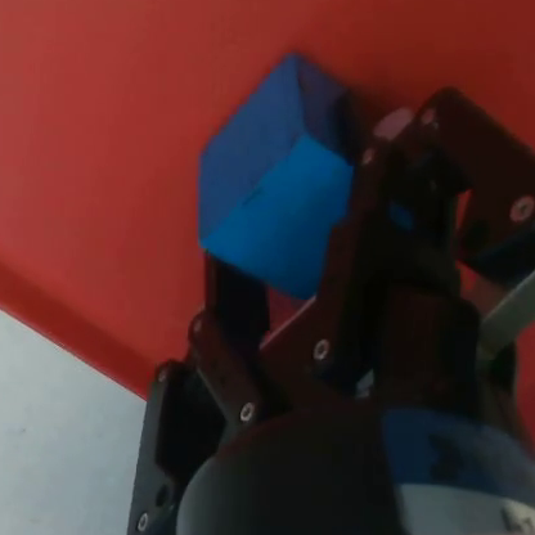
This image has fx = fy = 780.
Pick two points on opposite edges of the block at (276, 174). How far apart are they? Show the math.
Real size ≈ 6.8 cm
Opposite edges: (241, 270), (317, 67)
Size in pixels = sqrt((317 - 241)^2 + (270 - 67)^2) = 217 px
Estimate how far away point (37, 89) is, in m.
0.27
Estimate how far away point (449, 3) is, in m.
0.24
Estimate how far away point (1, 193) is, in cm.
29.4
